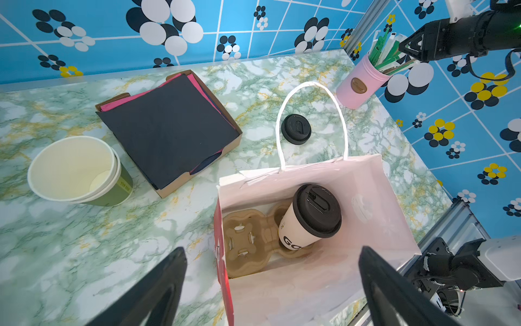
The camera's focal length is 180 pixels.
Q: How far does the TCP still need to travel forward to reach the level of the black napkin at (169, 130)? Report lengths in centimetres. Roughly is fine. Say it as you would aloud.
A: Twenty-eight centimetres.
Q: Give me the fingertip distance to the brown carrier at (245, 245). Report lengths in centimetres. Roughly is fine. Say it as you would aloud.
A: Twenty-seven centimetres.
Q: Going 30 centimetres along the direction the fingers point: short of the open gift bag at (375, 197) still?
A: No.
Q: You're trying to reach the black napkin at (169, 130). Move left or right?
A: Left.
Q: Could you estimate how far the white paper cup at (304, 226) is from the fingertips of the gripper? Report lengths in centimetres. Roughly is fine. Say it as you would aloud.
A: Eighteen centimetres.
